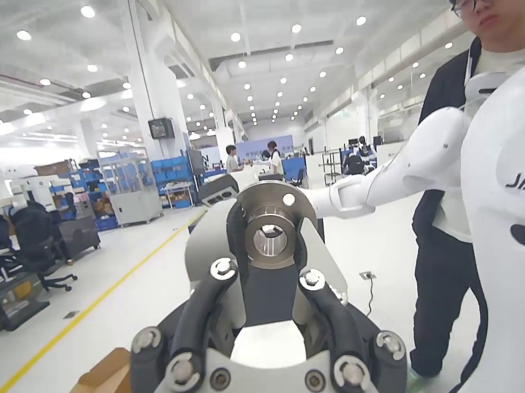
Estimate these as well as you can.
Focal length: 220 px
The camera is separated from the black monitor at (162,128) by 499.5 cm.
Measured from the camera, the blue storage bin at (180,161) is 552.1 cm away.
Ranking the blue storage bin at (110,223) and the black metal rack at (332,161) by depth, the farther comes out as the black metal rack.
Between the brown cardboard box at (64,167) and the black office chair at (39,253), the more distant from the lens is the brown cardboard box.
